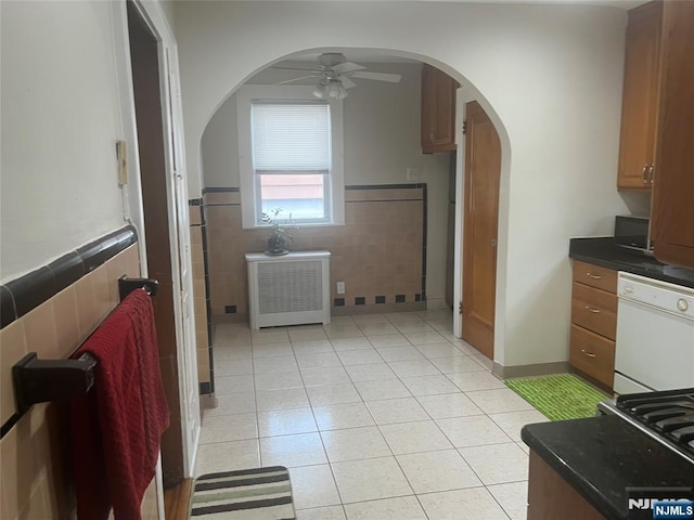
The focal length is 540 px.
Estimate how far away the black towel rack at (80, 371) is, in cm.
72.5
